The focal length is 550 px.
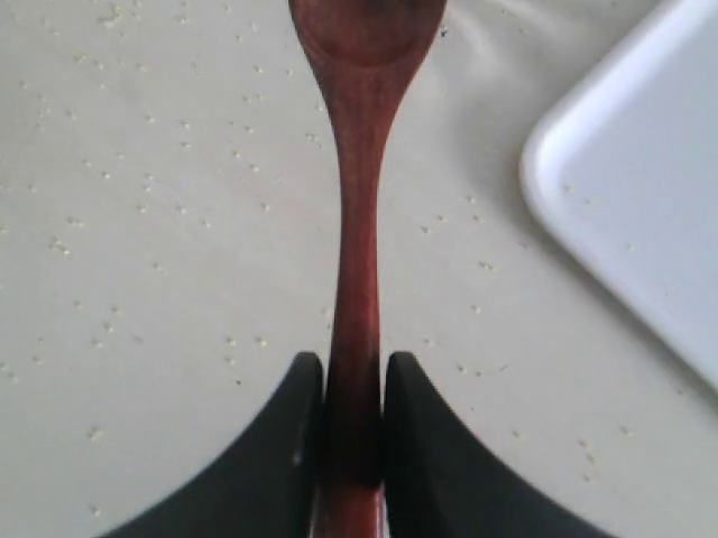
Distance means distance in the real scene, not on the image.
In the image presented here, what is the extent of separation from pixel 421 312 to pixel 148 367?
96mm

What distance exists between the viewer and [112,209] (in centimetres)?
20.0

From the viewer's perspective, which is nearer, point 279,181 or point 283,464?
point 283,464

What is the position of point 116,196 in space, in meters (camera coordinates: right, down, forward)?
(-0.087, -0.018, 0.202)

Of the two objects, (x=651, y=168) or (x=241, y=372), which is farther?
(x=651, y=168)

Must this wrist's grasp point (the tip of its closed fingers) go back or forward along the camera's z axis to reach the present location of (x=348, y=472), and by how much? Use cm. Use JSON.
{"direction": "back", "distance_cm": 2.2}

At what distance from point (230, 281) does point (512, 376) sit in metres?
0.106

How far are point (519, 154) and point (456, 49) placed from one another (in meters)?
0.052

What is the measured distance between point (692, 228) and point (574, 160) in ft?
0.171

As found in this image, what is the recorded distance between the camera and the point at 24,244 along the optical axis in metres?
0.194

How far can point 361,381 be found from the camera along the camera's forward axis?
102 mm

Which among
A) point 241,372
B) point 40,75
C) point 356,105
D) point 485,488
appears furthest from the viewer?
point 40,75

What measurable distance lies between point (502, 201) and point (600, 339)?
62 millimetres

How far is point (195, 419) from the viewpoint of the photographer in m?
0.184

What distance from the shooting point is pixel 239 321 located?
19.4 cm

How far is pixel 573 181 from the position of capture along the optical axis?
220mm

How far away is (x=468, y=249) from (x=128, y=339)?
0.411ft

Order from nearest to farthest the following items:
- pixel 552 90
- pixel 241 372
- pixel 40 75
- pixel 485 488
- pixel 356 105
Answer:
pixel 485 488 → pixel 356 105 → pixel 241 372 → pixel 40 75 → pixel 552 90

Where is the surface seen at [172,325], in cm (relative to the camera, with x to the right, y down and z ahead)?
(-6.4, 2.8, 19.2)

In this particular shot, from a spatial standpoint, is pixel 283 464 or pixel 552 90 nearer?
pixel 283 464

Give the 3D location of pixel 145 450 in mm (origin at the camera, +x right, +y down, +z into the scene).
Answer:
(-68, 66, 181)

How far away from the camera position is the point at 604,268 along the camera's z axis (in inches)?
8.09

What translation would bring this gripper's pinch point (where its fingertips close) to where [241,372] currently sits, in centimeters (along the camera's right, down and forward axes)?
(-3.9, 1.2, 6.9)

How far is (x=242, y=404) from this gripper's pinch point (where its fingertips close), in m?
0.080

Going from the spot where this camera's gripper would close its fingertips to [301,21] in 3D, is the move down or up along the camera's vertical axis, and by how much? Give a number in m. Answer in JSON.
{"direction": "up", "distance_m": 0.087}

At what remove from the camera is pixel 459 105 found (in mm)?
226

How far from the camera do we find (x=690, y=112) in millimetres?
233
